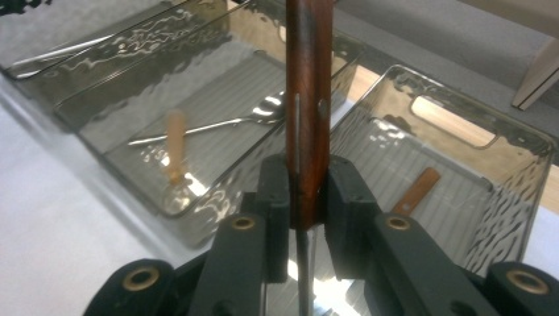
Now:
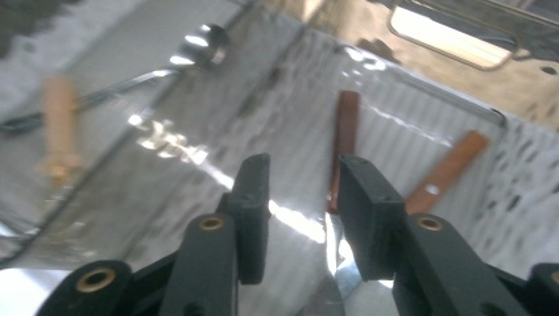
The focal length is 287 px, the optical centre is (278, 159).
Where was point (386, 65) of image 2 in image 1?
[405, 135]
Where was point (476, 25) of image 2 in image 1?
[469, 117]
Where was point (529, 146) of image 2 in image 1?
[504, 204]
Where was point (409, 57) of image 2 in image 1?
[422, 132]
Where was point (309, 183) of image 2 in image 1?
hidden
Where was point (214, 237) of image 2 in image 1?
on the gripper
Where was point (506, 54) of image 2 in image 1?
[492, 139]
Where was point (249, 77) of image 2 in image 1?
hidden
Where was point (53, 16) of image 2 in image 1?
[182, 74]
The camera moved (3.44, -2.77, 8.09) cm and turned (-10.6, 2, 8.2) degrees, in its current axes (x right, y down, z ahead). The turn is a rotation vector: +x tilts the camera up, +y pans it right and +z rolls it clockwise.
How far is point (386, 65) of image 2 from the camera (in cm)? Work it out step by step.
In image 1: (405, 135)
Lens distortion: small
Corrected for the turn = (405, 135) rotated by (10.6, -2, -8.2) degrees = (389, 63)
Parallax in x = 389 − 386 = 3 px, too small to triangulate
Depth by eye ≈ 24.5 cm
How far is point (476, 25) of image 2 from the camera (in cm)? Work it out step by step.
In image 1: (469, 117)
Lens distortion: small
Corrected for the turn = (469, 117) rotated by (10.6, -2, -8.2) degrees = (453, 35)
Parallax in x = 453 − 476 = -23 px
Pixels from centre = 453 − 278 = 175 px
Depth = (focal length × move right − pixels from centre × move ahead) ÷ parallax = (287 × 3.44 − 175 × 8.09) ÷ (-23) = (987.28 − 1415.75) ÷ (-23) = -428.47 ÷ (-23) = 18.6 cm
